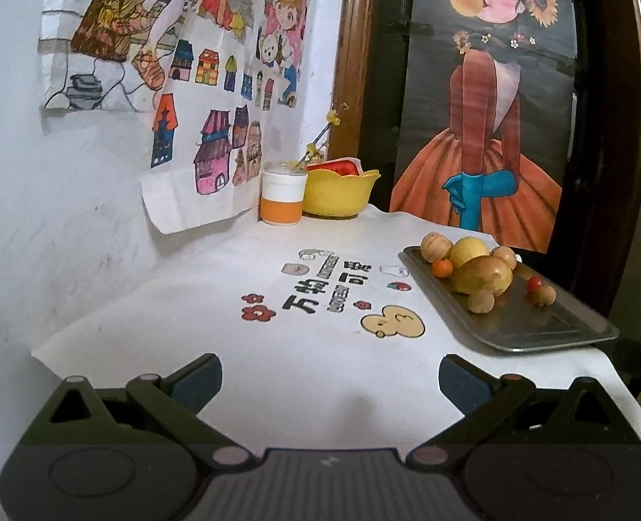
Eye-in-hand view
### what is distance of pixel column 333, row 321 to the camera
Approx. 30.4 cm

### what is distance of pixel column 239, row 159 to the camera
Approx. 48.3 cm

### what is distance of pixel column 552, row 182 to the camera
Approx. 94.3 cm

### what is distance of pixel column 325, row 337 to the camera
Approx. 27.7 cm

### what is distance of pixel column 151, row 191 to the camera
Approx. 32.1 cm

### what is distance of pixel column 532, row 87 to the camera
Approx. 85.7 cm

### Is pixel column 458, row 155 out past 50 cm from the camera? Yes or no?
Yes

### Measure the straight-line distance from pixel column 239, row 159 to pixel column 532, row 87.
Approx. 99.1 cm

